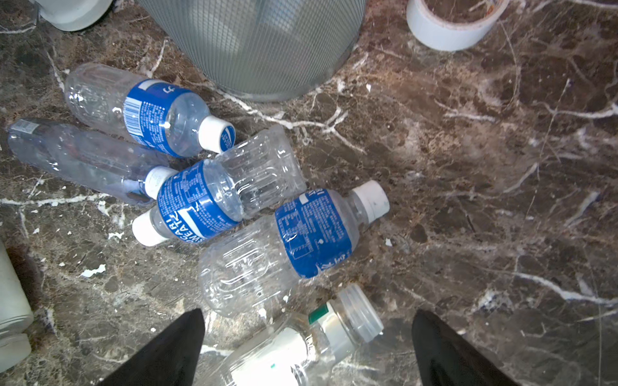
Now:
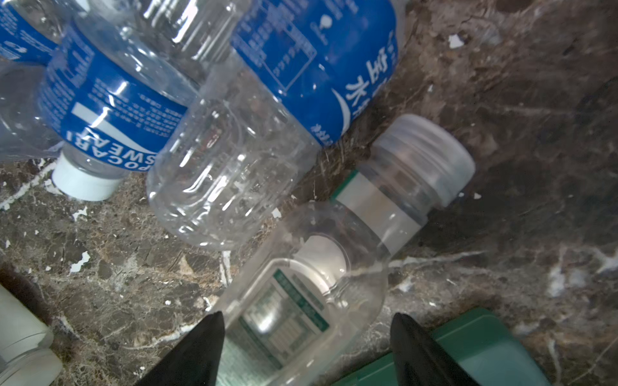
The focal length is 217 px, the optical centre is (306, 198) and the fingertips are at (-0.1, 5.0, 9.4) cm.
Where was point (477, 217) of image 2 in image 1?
[378, 346]
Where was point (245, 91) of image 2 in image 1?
[275, 247]
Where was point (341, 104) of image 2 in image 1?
[318, 270]
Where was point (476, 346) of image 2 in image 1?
out of view
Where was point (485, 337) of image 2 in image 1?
out of view
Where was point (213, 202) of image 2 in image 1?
[238, 294]
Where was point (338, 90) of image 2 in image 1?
[318, 266]
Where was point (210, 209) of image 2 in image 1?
[234, 297]
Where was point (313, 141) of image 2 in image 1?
[299, 279]
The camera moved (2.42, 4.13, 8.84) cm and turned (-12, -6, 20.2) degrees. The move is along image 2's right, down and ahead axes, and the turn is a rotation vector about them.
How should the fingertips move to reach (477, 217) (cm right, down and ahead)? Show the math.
In image 1: (378, 346)
Lens distortion: small, but non-square pixels can throw off triangulation
Depth by eye ≈ 12.3 cm
Right of the camera = (x - centre x) · depth / focal length = (477 - 306) · 12.3 / 217 = 9.7 cm
Down from the camera = (y - centre y) · depth / focal length = (217 - 198) · 12.3 / 217 = 1.1 cm
Offset = (right, down, depth) - fingertips = (9.7, 1.1, 12.3) - (-0.1, 5.0, 9.4) = (9.8, -3.9, 2.9) cm
Is that point where the fingertips would close? no
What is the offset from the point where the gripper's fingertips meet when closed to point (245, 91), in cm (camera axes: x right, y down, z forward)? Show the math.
In image 1: (275, 247)
Lens distortion: small, but non-square pixels can throw off triangulation
Depth by eye ≈ 8.3 cm
Right of the camera ≈ -2.3 cm
Down from the camera ≈ -3.8 cm
Offset = (right, down, depth) - fingertips = (-2.3, -3.8, 8.3) - (-0.1, 5.0, 9.4) = (-2.2, -8.8, -1.1) cm
Is that point where the fingertips would close? no
